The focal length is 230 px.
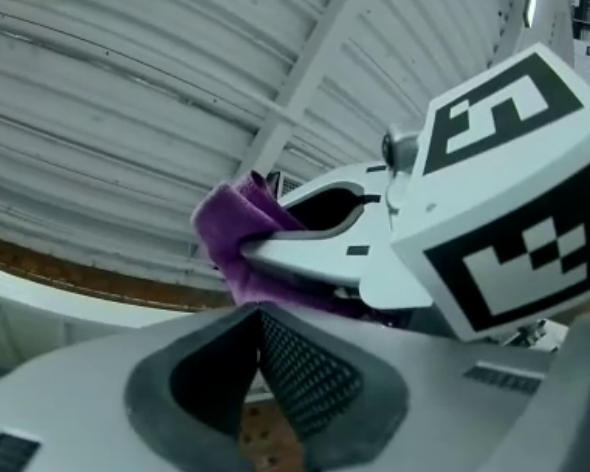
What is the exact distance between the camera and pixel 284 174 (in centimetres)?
128.0

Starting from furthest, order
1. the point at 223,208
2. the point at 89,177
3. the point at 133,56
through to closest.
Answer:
the point at 89,177
the point at 133,56
the point at 223,208

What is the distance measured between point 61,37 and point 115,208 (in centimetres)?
101.9

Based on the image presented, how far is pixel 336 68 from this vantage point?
122.1 cm

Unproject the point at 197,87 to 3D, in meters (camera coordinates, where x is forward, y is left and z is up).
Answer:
(0.973, 0.489, 0.760)

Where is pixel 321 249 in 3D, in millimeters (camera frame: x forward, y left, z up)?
(130, -14, -8)

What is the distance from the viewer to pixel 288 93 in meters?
1.070

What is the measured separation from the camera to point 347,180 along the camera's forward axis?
0.164 meters

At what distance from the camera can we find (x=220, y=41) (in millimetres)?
874

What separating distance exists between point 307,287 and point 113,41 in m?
1.349

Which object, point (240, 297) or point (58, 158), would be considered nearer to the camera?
point (240, 297)

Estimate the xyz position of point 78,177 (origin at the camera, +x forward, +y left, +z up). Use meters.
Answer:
(0.964, 1.232, 0.289)

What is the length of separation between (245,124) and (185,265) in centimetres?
88.8

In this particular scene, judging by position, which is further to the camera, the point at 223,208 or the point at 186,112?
the point at 186,112

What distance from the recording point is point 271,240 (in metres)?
0.155

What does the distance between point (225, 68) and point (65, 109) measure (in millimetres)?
895

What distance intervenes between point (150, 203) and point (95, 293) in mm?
626

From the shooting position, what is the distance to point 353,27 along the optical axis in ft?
3.556

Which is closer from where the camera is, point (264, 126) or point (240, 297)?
point (240, 297)

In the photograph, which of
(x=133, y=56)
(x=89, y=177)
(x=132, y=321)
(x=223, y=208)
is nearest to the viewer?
(x=223, y=208)

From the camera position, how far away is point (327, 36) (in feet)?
2.946

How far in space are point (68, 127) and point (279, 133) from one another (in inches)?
45.63

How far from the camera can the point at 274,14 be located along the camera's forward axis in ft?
2.916
